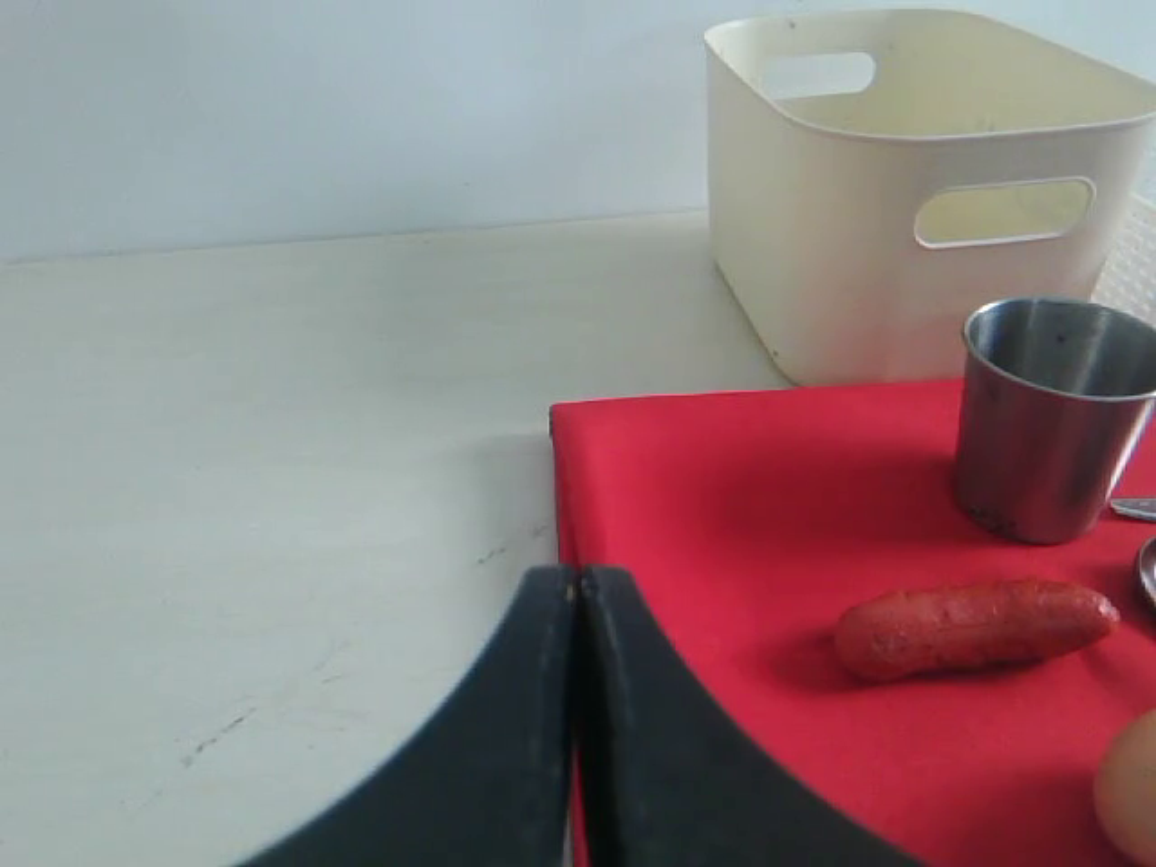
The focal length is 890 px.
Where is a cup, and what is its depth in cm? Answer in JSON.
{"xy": [1057, 371], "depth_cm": 38.3}
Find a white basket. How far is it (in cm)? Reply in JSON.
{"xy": [857, 270], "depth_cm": 44.4}
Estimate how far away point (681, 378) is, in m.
0.51
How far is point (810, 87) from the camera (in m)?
0.67
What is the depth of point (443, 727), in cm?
7.7
